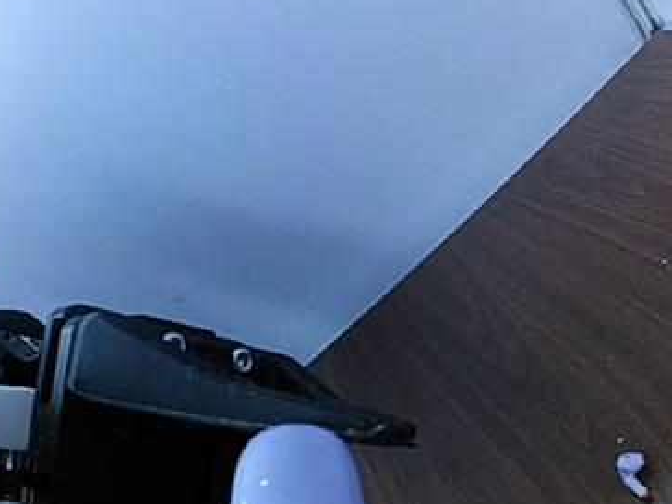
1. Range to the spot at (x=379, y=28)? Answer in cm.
~66.1 centimeters.
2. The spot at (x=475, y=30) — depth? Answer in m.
~0.685 meters.
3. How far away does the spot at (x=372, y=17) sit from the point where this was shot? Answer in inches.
~25.8 inches.
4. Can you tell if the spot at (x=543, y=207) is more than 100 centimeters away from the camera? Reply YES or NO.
NO.
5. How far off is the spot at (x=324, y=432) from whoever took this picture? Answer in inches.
~3.7 inches.
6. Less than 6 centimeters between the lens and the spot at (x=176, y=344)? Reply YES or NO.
NO.
